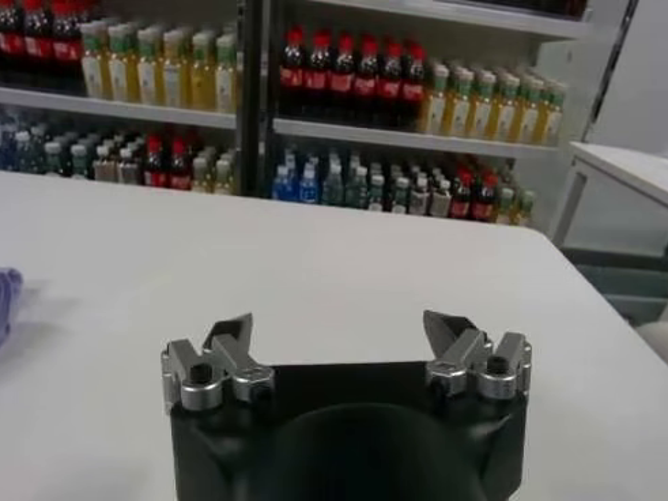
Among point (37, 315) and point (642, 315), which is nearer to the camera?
point (37, 315)

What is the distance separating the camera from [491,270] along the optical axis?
49.9 centimetres

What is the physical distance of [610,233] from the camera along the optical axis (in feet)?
7.19

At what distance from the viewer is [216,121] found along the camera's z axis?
1.31 metres

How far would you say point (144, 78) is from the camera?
1.28 metres

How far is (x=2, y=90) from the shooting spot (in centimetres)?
125.9

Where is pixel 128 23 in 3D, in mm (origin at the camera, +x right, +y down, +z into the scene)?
(-583, -644, 1303)

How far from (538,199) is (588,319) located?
1.23 metres

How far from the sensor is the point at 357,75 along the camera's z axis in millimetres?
1299

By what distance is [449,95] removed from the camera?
131.6cm

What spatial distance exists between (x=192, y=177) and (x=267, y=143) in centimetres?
28.3

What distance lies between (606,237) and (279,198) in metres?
1.73

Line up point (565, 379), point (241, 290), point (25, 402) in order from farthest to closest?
point (241, 290)
point (565, 379)
point (25, 402)

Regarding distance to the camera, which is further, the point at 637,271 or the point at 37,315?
the point at 637,271

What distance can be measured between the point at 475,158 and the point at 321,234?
47.47 inches

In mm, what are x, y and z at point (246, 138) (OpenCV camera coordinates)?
(-237, -307, 1247)

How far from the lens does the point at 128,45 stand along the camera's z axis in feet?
4.16

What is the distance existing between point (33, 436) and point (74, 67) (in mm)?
1305

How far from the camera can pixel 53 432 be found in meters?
0.27

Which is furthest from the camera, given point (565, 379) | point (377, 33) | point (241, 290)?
point (377, 33)

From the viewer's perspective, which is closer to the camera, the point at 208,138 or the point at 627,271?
the point at 208,138

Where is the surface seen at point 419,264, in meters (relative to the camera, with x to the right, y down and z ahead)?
(0.095, 0.016, 0.494)

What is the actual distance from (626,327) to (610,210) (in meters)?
2.03
